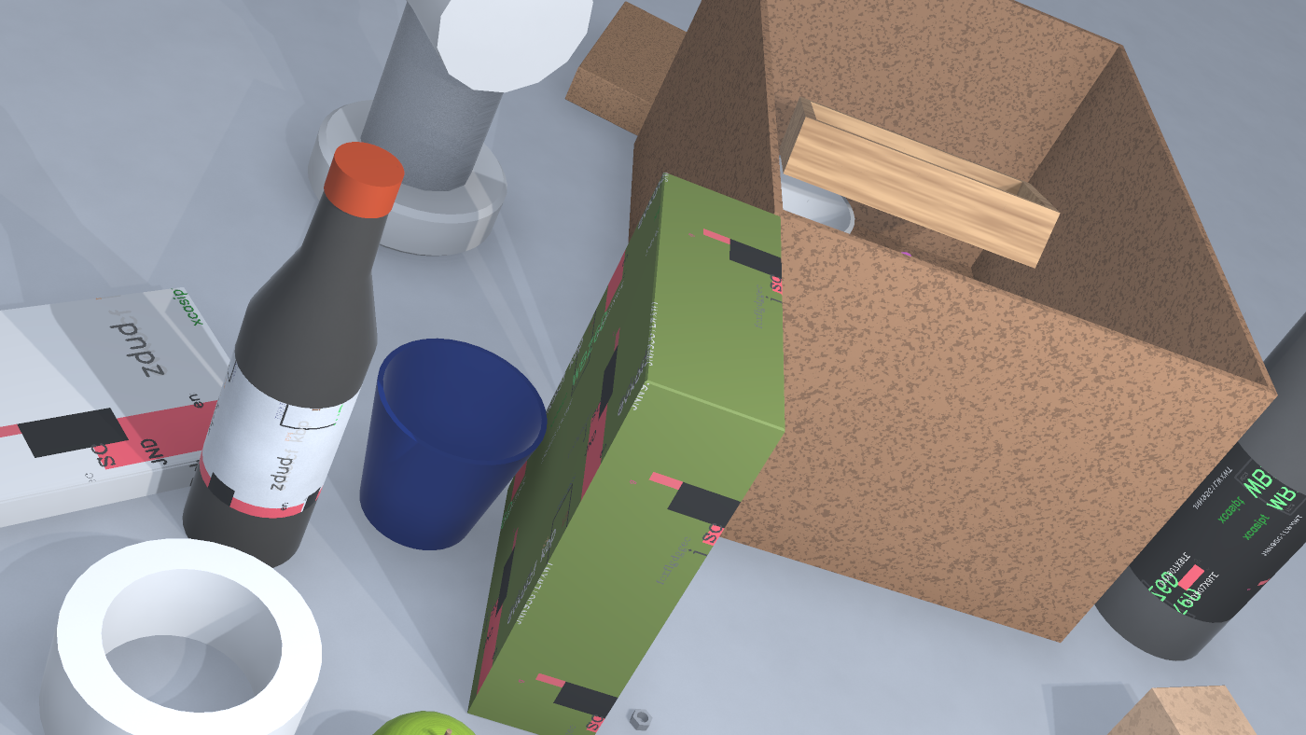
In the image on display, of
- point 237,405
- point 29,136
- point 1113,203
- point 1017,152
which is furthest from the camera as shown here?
point 1017,152

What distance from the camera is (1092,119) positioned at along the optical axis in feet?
3.813

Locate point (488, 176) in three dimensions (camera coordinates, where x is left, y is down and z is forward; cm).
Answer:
(10.9, -12.7, 105.0)

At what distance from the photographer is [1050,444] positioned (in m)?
0.880

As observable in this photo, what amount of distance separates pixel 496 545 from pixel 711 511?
216 mm

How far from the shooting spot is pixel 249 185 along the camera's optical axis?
39.40 inches

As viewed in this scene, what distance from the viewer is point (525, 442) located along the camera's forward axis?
2.709 feet

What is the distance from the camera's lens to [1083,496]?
35.63 inches

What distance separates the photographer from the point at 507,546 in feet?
2.701

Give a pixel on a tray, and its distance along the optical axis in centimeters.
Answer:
[917, 182], 99.5 centimeters

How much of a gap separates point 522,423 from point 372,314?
0.149 metres

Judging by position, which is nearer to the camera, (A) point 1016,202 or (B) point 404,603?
(B) point 404,603

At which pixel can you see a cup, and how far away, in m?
[454,420], 0.860 m

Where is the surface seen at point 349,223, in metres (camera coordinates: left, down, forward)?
(0.127, -0.060, 0.663)

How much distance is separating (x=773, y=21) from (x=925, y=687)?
1.660ft

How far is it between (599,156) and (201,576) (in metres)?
0.571

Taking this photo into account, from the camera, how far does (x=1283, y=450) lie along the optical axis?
2.995 feet

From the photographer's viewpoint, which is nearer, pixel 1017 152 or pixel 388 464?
pixel 388 464

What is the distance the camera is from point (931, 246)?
127.6cm
